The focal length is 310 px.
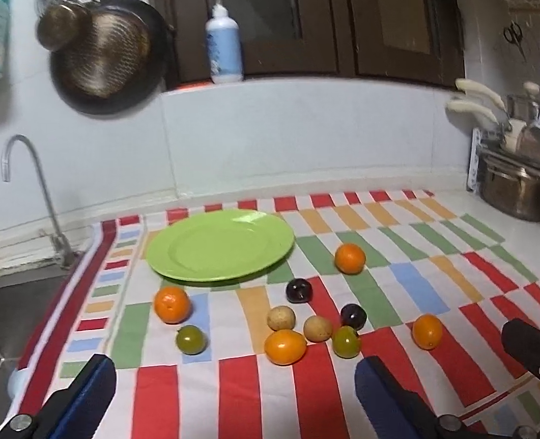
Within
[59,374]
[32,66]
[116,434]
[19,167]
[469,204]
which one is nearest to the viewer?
[116,434]

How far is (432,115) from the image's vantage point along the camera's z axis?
2.084ft

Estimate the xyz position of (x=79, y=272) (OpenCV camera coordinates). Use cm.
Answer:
(-30.6, 7.6, 43.0)

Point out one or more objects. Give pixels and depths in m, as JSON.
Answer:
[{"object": "green plate", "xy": [221, 245], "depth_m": 0.465}, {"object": "striped cloth", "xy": [239, 415], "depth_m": 0.209}]

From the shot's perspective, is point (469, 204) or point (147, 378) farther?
point (469, 204)

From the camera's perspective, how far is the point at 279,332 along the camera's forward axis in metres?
0.263

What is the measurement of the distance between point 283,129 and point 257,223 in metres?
0.200

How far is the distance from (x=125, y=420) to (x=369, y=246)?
392mm

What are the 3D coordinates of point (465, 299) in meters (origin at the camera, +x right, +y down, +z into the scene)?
(0.245, 0.086, 0.322)

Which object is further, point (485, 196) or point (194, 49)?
point (485, 196)

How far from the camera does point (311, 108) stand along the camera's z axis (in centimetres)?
58.1

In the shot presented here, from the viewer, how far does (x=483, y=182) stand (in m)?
0.657

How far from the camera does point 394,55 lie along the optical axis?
631 millimetres

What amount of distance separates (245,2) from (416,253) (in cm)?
57.7

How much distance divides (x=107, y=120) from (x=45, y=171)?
0.549ft

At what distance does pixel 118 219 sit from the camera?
1.818 feet

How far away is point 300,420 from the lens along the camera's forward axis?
0.664 feet

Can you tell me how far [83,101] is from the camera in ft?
1.481
